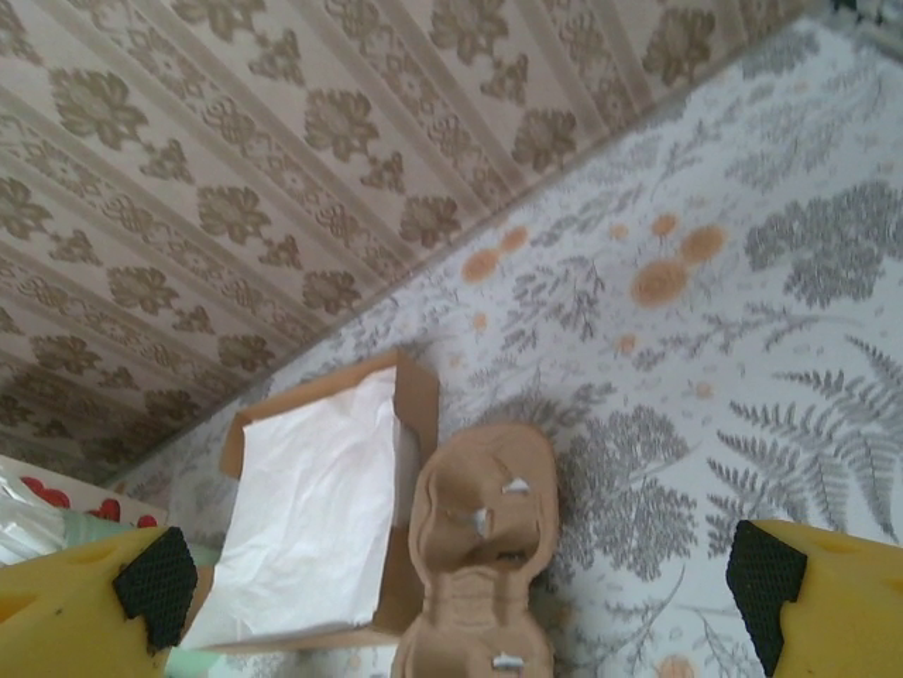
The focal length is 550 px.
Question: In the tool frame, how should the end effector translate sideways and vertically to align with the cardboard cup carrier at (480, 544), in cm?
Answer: 1.7 cm right; 21.3 cm down

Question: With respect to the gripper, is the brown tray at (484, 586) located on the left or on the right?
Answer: right

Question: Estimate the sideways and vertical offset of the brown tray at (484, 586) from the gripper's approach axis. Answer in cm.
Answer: 1.7 cm right; 18.8 cm down

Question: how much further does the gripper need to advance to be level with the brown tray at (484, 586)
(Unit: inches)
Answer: 6.0 in

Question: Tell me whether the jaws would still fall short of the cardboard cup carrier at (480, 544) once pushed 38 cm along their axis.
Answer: no

